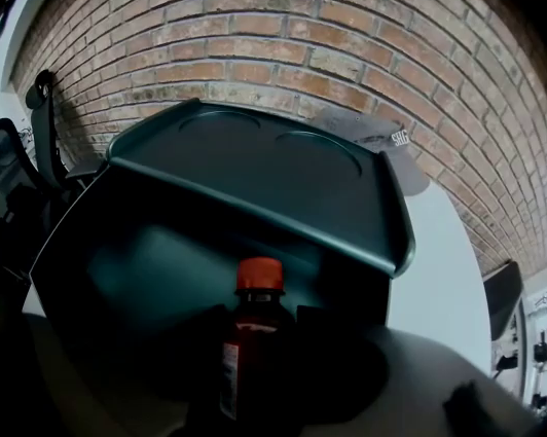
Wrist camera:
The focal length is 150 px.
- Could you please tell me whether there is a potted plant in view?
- No, there is no potted plant in view.
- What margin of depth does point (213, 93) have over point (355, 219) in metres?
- 0.26m
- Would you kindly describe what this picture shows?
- A dark bottle with a red cap is held in front of an open dark green container on a white table, with a brick wall and some chairs behind.
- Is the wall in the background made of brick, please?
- Yes, it is brick.
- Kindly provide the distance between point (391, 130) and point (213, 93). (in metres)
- 0.43m
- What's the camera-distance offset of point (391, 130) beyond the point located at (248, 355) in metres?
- 0.16m
